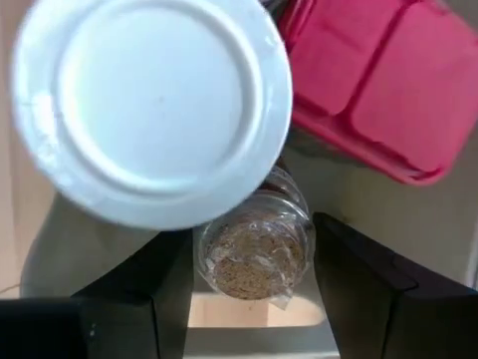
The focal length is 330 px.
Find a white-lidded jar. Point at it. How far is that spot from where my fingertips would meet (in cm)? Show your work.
Where the fingertips would meet: at (258, 232), depth ≈ 10.9 cm
White-lidded jar: at (154, 110), depth ≈ 5.5 cm
Forward = object depth - fingertip depth = 5.5 - 10.9 = -5.4 cm
Right of the fingertips ≈ -2.3 cm
Down from the fingertips ≈ -3.0 cm
Straight-line distance = √(forward² + right² + down²) = √((-5.4)² + (-2.3)² + (-3.0)²) = 6.6 cm
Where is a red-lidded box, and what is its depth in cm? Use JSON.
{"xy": [388, 85], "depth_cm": 8.8}
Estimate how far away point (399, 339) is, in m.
0.06
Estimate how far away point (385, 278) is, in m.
0.07
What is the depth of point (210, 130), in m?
0.06
